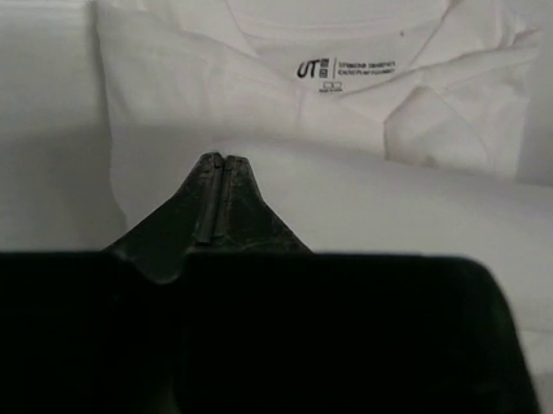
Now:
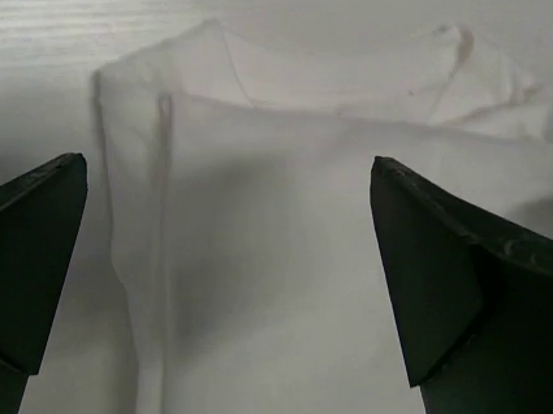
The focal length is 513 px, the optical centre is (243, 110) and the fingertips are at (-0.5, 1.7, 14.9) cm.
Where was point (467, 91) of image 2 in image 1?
[457, 34]
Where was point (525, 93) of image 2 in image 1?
[515, 37]
